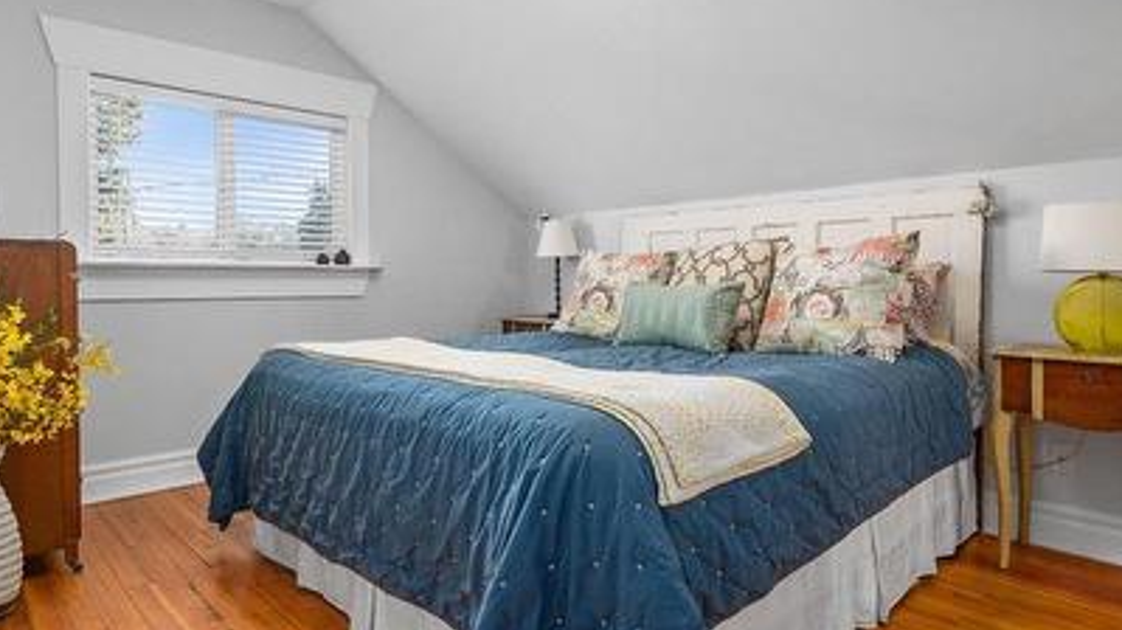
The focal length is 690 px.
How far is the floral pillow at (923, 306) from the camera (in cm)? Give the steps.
Endpoints: (929, 262), (924, 340)
Real size ≈ 28.3 cm
Size in pixels = √((929 - 924)² + (340 - 262)²) = 78 px
Distance from the camera = focal length × real size / size in pixels = 690 × 28.3 / 78 = 250.3 cm
